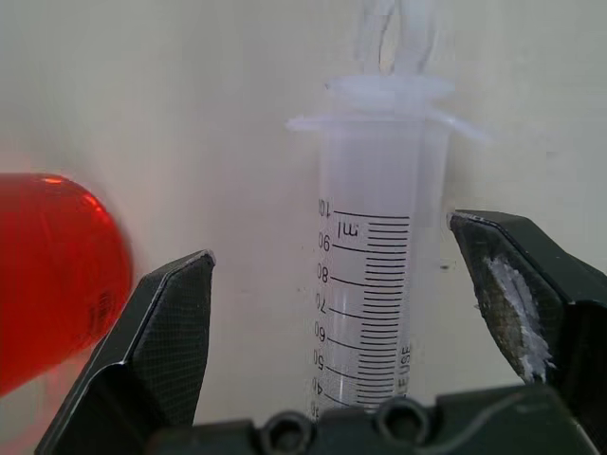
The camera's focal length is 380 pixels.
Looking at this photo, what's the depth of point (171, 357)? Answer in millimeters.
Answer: It's 71 mm away.
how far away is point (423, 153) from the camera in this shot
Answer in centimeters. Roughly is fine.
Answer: Point (423, 153) sits about 9 cm away.
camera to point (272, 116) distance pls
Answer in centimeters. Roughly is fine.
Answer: 12 cm.
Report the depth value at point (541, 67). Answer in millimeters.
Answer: Roughly 101 mm.
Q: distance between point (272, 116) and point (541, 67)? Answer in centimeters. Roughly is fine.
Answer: Just about 8 cm.
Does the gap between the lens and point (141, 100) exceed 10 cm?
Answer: yes
